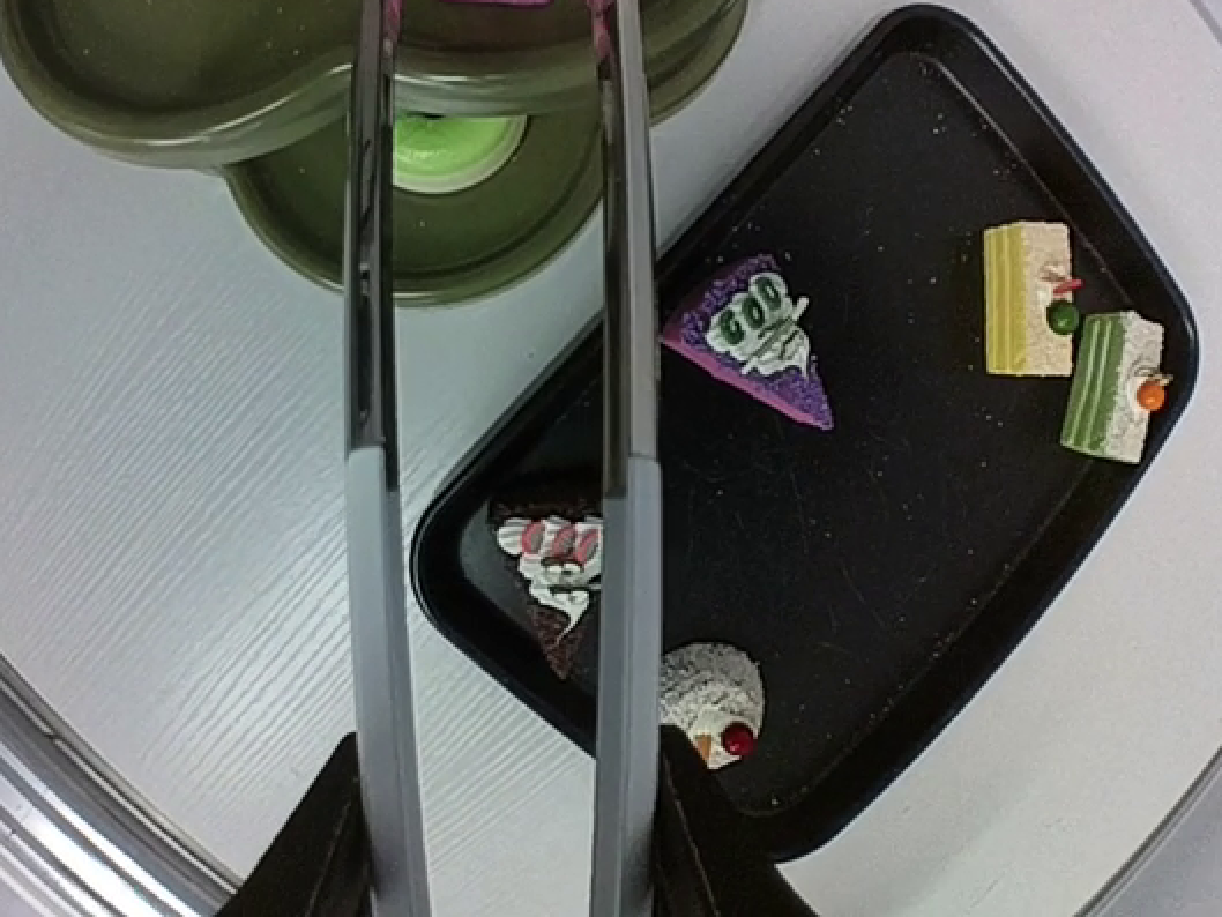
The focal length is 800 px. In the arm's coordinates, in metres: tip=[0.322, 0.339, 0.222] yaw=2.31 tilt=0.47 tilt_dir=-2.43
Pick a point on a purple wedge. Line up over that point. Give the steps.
Purple wedge: at (756, 329)
Spot straight below the gripper: (508, 512)
Offset right in the image: about 0.091 m
Offset up in the image: about 0.064 m
Image right, in the arm's axes = (cos(yaw), sin(yaw)) = (cos(2.31), sin(2.31)) = (-0.674, 0.739)
Image up, in the arm's axes = (-sin(yaw), cos(yaw)) = (-0.739, -0.674)
Move = offset right * image right + offset up * image up = 0.091 * (-0.674, 0.739) + 0.064 * (-0.739, -0.674) = (-0.109, 0.024) m
New position = tip + move = (0.322, 0.339) + (-0.109, 0.024) = (0.213, 0.363) m
Length of the move = sqrt((-0.109)^2 + 0.024^2) = 0.112 m
Lined up before moving (within 0.02 m)? 0.112 >= 0.02, so no
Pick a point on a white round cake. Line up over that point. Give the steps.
White round cake: at (710, 696)
Spot straight below the gripper: (508, 512)
Offset right in the image: about 0.078 m
Offset up in the image: about -0.079 m
Image right, in the arm's axes = (cos(yaw), sin(yaw)) = (cos(2.31), sin(2.31)) = (-0.674, 0.739)
Image up, in the arm's axes = (-sin(yaw), cos(yaw)) = (-0.739, -0.674)
Move = offset right * image right + offset up * image up = 0.078 * (-0.674, 0.739) + (-0.079) * (-0.739, -0.674) = (0.006, 0.111) m
New position = tip + move = (0.322, 0.339) + (0.006, 0.111) = (0.328, 0.450) m
Length of the move = sqrt(0.006^2 + 0.111^2) = 0.111 m
Lined up before moving (within 0.02 m)? 0.111 >= 0.02, so no
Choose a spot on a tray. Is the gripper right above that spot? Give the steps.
Tray: at (906, 502)
Spot straight below the gripper: (508, 512)
Offset right in the image: about 0.175 m
Offset up in the image: about -0.010 m
Image right, in the arm's axes = (cos(yaw), sin(yaw)) = (cos(2.31), sin(2.31)) = (-0.674, 0.739)
Image up, in the arm's axes = (-sin(yaw), cos(yaw)) = (-0.739, -0.674)
Move = offset right * image right + offset up * image up = 0.175 * (-0.674, 0.739) + (-0.010) * (-0.739, -0.674) = (-0.111, 0.136) m
New position = tip + move = (0.322, 0.339) + (-0.111, 0.136) = (0.211, 0.475) m
Length of the move = sqrt((-0.111)^2 + 0.136^2) = 0.176 m
Lined up (within 0.02 m)? 0.176 >= 0.02, so no
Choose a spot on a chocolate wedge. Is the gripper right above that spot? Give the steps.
Chocolate wedge: at (548, 571)
Spot straight below the gripper: (508, 512)
Offset right in the image: about 0.014 m
Offset up in the image: about -0.022 m
Image right, in the arm's axes = (cos(yaw), sin(yaw)) = (cos(2.31), sin(2.31)) = (-0.674, 0.739)
Image up, in the arm's axes = (-sin(yaw), cos(yaw)) = (-0.739, -0.674)
Move = offset right * image right + offset up * image up = 0.014 * (-0.674, 0.739) + (-0.022) * (-0.739, -0.674) = (0.007, 0.025) m
New position = tip + move = (0.322, 0.339) + (0.007, 0.025) = (0.329, 0.364) m
Length of the move = sqrt(0.007^2 + 0.025^2) = 0.026 m
Lined up (within 0.02 m)? 0.026 >= 0.02, so no
